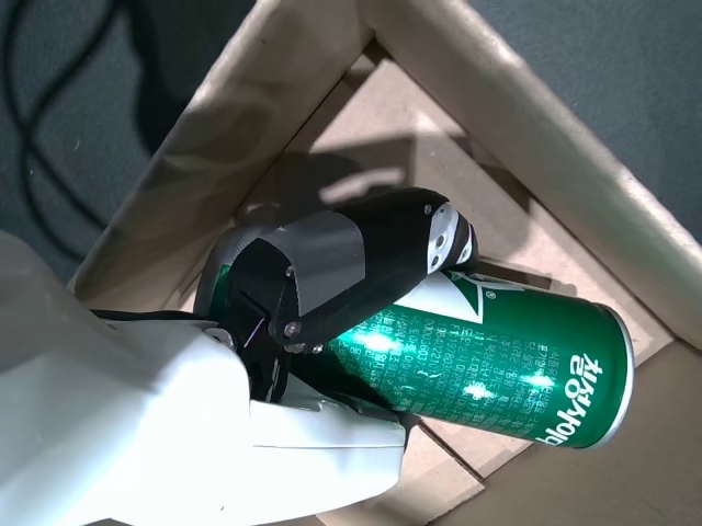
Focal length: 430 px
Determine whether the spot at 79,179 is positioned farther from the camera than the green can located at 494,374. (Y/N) Y.
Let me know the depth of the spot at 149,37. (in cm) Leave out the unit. 18.8
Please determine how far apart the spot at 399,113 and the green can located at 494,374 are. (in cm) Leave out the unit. 11.4
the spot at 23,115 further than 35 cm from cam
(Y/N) N.
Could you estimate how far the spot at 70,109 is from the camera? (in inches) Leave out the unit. 8.0
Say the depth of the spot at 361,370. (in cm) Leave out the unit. 13.0
